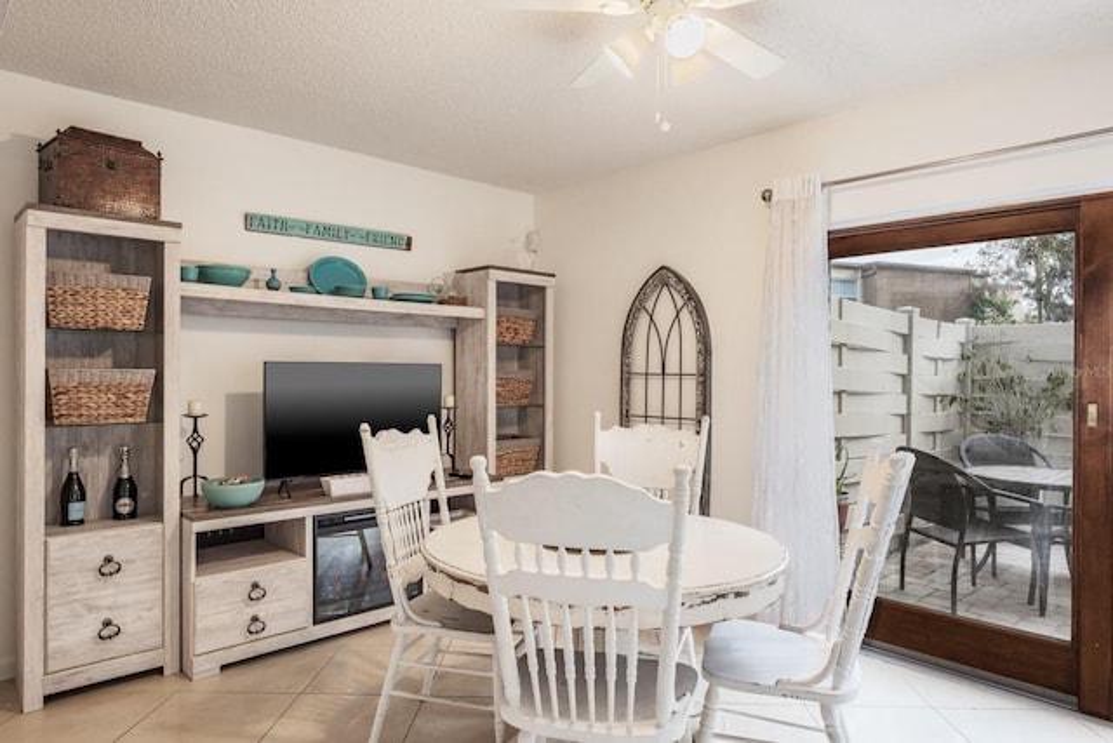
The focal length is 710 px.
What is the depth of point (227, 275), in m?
3.332
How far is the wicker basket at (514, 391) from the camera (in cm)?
451.0
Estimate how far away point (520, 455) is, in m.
4.504
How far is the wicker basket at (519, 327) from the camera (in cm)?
451.6
